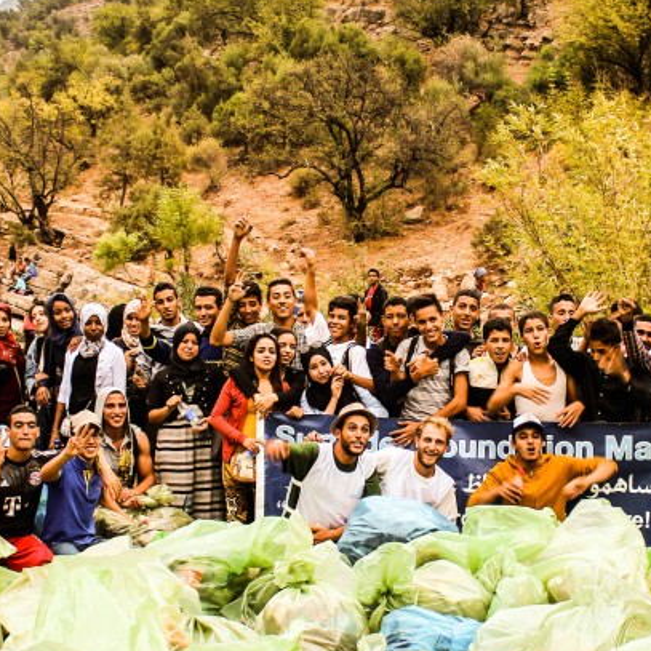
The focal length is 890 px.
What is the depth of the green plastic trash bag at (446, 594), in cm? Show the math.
Edge pixels: (412, 579), (490, 596)
Actual size ≈ 31.4 cm
Size in the image = √((490 - 412)² + (596 - 579)²) = 80 px
Depth = focal length · actual size / size in the image = 890 · 31.4 / 80 = 349.3 cm
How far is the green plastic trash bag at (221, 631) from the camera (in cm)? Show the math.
Edge pixels: (191, 636), (259, 636)
Actual size ≈ 24.3 cm
Size in the image = 259 - 191 = 68 px
Depth = focal length · actual size / size in the image = 890 · 24.3 / 68 = 318.0 cm
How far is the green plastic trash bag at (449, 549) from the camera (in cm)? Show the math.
Edge pixels: (411, 542), (493, 553)
Actual size ≈ 35.9 cm
Size in the image = √((493 - 411)² + (553 - 542)²) = 83 px
Depth = focal length · actual size / size in the image = 890 · 35.9 / 83 = 385.0 cm
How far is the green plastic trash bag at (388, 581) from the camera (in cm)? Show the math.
Edge pixels: (377, 548), (376, 631)
Actual size ≈ 32.8 cm
Size in the image = √((377 - 376)² + (631 - 548)²) = 83 px
Depth = focal length · actual size / size in the image = 890 · 32.8 / 83 = 351.7 cm
